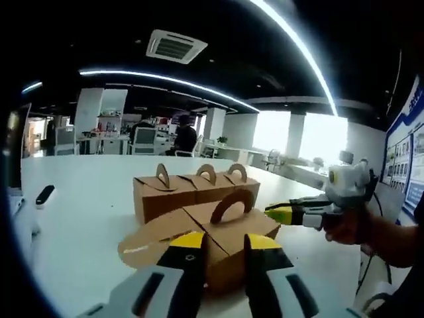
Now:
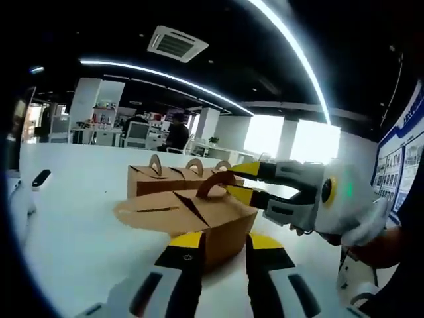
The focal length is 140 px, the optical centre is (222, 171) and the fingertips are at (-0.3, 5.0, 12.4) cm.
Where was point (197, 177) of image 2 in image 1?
[209, 185]
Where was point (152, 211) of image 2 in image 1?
[163, 241]
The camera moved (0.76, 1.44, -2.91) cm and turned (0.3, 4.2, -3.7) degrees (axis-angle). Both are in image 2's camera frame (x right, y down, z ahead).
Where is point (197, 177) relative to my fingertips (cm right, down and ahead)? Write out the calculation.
Same point in image 1: (209, 185)
Lens distortion: small
With the camera's turn undone = (209, 185) rotated by (-0.3, -4.2, 3.7) degrees = (198, 185)
Disparity in y = 185 - 177 = 8 px, too small to triangulate
Depth ~ 30.3 cm
Right of the camera ~ -5.6 cm
Down from the camera ~ 1.4 cm
From the fingertips = (right, down, depth) - fingertips = (-5.6, 1.4, 30.3) - (-0.3, 5.0, 12.4) = (-5.3, -3.6, 17.9) cm
Would the fingertips close on that exact spot? no
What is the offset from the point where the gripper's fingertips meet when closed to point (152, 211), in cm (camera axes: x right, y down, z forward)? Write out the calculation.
Same point in image 1: (163, 241)
Lens distortion: too large to triangulate
Depth ~ 13.4 cm
Right of the camera ~ -7.6 cm
Down from the camera ~ 4.3 cm
From the fingertips = (right, down, depth) - fingertips = (-7.6, 4.3, 13.4) - (-0.3, 5.0, 12.4) = (-7.3, -0.7, 1.0) cm
Would the fingertips close on that exact spot? no
